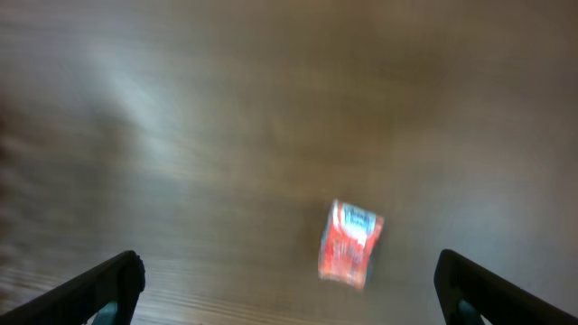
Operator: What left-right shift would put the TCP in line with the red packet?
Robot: right 0.063 m
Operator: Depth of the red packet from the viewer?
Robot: 0.289 m
